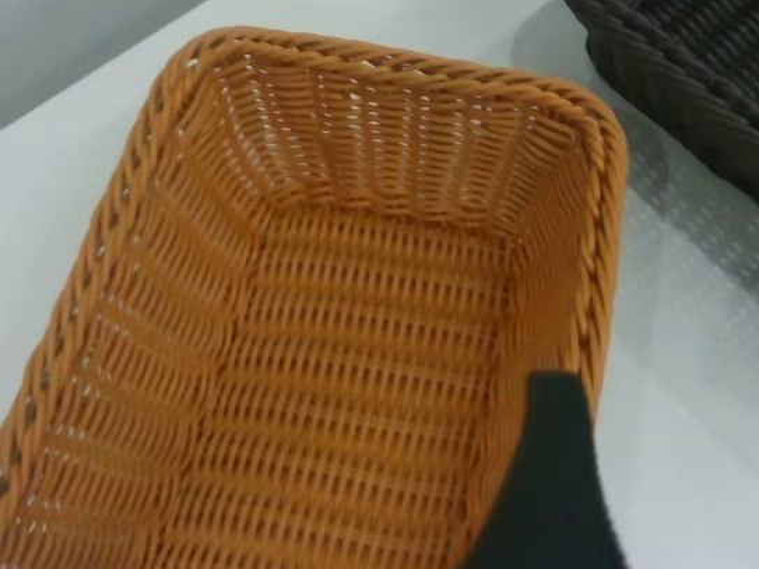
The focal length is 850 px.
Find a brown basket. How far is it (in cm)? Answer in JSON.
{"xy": [350, 346], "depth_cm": 38.1}
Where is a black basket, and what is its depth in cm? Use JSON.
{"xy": [755, 52], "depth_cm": 45.2}
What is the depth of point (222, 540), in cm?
34.7
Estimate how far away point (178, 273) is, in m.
0.36
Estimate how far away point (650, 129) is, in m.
0.44
